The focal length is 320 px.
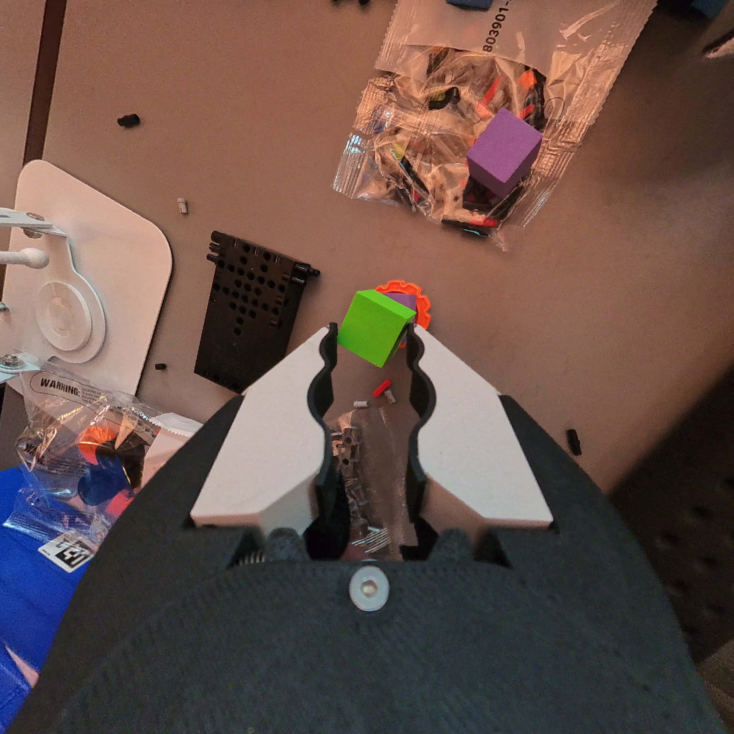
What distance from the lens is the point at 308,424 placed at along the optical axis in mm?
84

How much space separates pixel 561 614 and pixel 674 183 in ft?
0.733

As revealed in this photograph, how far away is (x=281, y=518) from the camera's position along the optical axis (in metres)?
0.066

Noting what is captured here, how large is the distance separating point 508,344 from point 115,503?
350 mm

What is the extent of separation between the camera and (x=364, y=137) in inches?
7.74

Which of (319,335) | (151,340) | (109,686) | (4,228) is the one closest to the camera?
(109,686)

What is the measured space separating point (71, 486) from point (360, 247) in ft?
1.056

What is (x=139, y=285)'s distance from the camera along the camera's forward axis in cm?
27.0

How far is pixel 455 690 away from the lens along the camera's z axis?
0.040 meters

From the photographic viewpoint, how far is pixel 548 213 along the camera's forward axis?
185 millimetres

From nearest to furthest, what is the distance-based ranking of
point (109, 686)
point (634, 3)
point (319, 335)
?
point (109, 686), point (319, 335), point (634, 3)

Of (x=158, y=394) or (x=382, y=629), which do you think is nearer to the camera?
(x=382, y=629)

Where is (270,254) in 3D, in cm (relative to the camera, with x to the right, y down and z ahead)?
(-6.3, -7.4, 21.2)

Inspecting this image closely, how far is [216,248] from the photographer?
226mm

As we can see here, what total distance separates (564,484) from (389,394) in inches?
6.45

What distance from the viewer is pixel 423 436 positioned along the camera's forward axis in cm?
8.0

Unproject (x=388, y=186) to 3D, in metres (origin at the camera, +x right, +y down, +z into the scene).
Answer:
(0.013, -0.111, 0.197)

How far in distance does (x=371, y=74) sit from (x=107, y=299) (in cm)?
27.0

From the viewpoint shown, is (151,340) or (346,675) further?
(151,340)

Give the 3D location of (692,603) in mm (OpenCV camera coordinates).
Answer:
(189, 136, 187)

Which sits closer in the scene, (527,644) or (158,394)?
(527,644)

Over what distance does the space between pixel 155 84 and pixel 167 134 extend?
3.4cm

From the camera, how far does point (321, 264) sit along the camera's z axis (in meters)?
0.228
